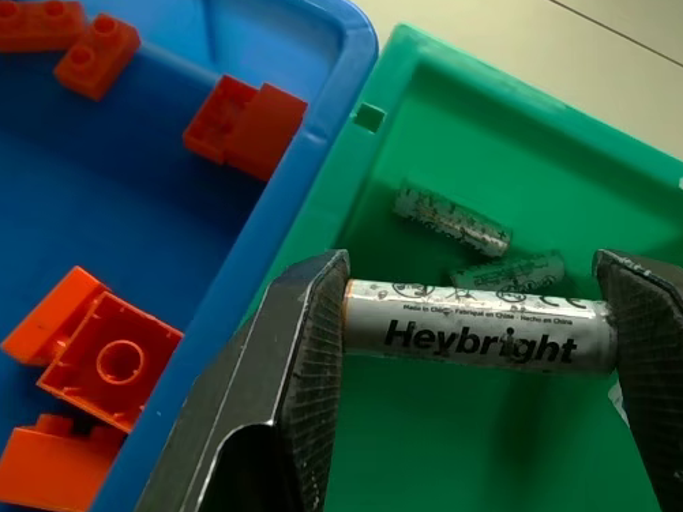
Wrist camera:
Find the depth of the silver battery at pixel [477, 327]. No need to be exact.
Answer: 9 cm.
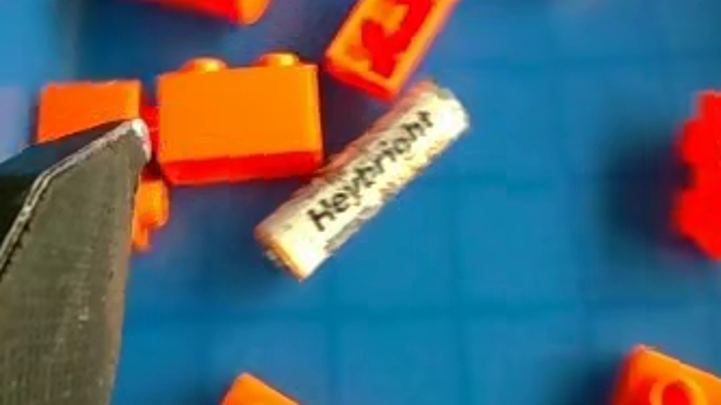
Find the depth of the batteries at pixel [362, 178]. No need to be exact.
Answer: 16 cm.
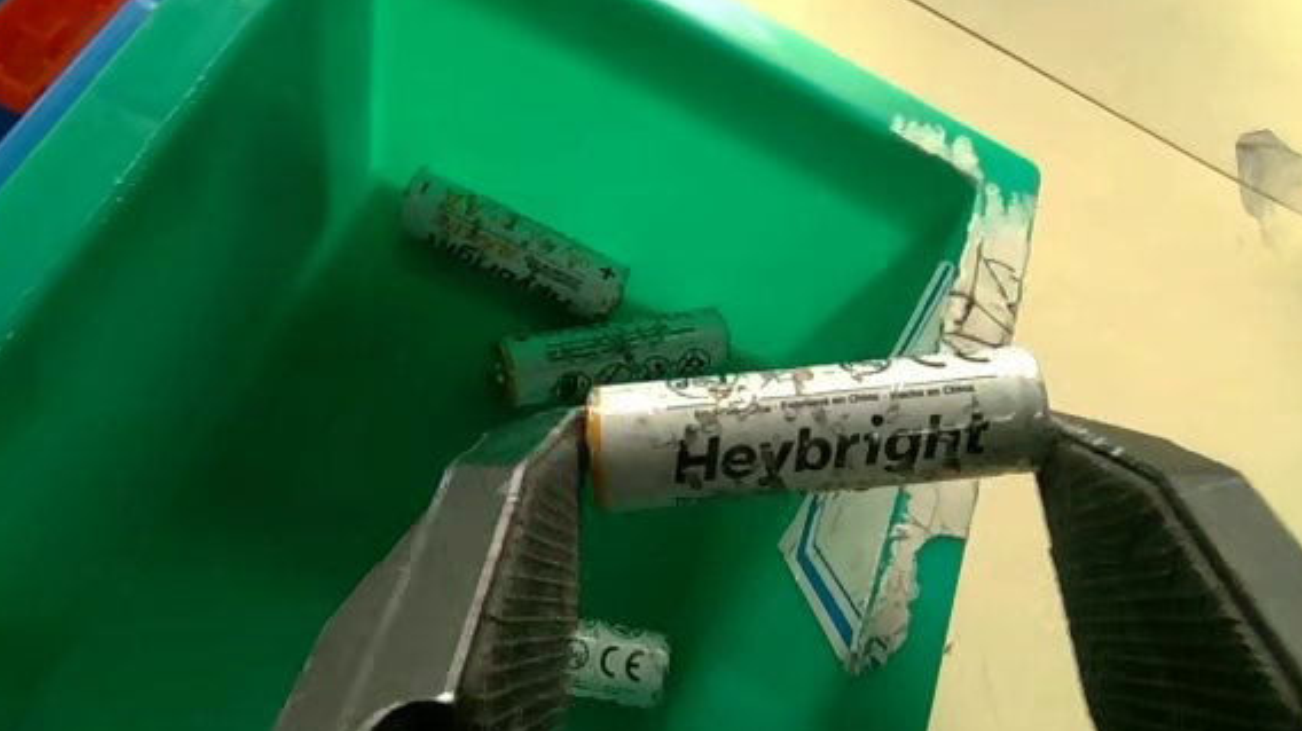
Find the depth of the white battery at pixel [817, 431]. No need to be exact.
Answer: 10 cm.
